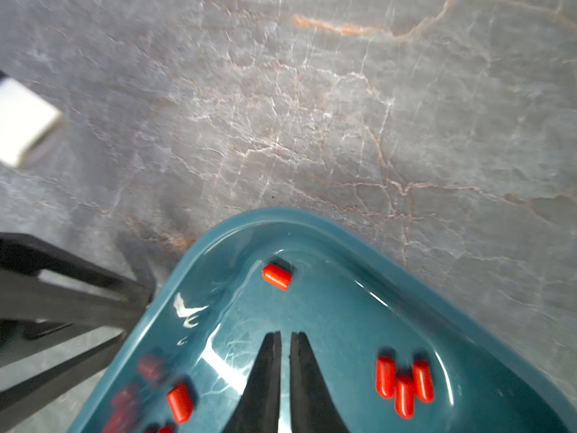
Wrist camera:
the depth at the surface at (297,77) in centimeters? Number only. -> 16
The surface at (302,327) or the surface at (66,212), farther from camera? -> surface at (66,212)
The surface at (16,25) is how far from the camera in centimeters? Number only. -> 21
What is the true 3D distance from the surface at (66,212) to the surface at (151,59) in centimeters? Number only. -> 13
